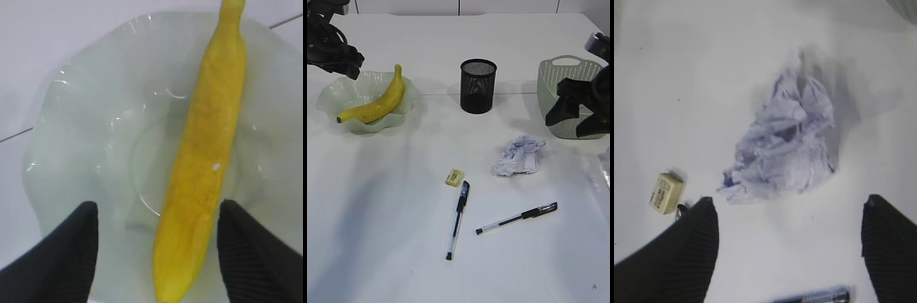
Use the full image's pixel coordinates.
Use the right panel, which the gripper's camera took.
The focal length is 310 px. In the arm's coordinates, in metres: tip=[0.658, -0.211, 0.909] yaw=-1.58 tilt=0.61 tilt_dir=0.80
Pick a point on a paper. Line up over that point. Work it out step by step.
Paper: pixel (782, 151)
Going straight down, the gripper lands at: (857, 172)
Offset right in the picture: about -0.039 m
Offset up in the picture: about 0.016 m
Picture right, in the arm's axes = (cos(yaw), sin(yaw)) = (cos(-1.58), sin(-1.58)) = (-0.009, -1.000)
Picture up, in the arm's axes = (-sin(yaw), cos(yaw)) = (1.000, -0.009)
Move = offset right * picture right + offset up * picture up = -0.039 * (-0.009, -1.000) + 0.016 * (1.000, -0.009) = (0.016, 0.039) m
New position = tip + move = (0.658, -0.211) + (0.016, 0.039) = (0.674, -0.172) m
Distance to move = sqrt(0.016^2 + 0.039^2) = 0.042 m
Lined up already (within 0.02 m)? 0.042 >= 0.02, so no
